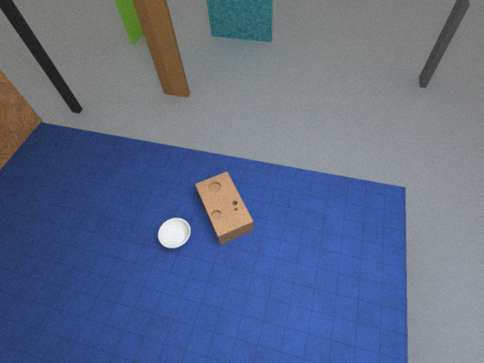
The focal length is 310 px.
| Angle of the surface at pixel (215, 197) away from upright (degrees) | 90° |
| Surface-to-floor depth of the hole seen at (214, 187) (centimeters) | 1.2 centimetres |
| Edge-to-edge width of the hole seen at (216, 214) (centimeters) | 3.1 centimetres |
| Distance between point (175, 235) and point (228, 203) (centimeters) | 19.0 centimetres |
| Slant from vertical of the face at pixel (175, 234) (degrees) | 89° |
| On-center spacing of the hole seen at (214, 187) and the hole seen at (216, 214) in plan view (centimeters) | 9.7 centimetres |
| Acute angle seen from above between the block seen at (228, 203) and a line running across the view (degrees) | 66° |
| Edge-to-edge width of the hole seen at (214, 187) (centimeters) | 4.1 centimetres |
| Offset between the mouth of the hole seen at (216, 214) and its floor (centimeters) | 1.2 centimetres |
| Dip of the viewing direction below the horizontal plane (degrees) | 56° |
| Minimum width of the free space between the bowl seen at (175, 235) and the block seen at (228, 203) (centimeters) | 6.4 centimetres |
